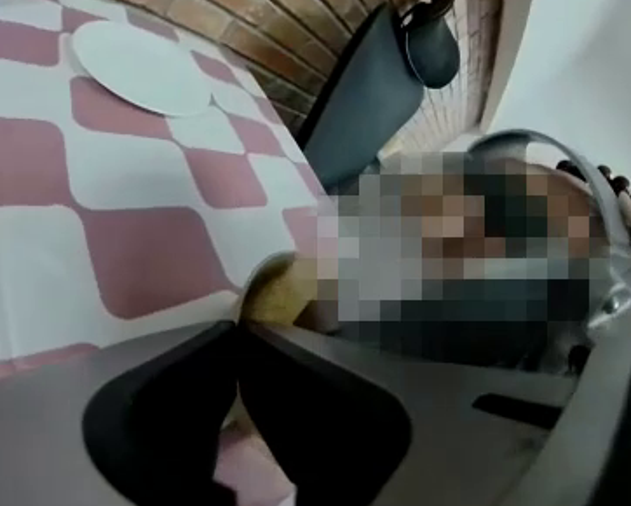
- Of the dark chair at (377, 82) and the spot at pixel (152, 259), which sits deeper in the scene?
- The dark chair at (377, 82) is deeper.
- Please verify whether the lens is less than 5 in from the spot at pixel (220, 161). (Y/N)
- N
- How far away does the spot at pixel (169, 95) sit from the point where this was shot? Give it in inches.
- About 7.9 in from the camera.
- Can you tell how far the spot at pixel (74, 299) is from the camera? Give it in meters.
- It's about 0.093 m away.
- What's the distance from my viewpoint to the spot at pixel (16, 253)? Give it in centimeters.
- I'd estimate 7.4 cm.
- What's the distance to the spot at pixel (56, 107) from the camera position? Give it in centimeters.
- 10.4 cm from the camera.
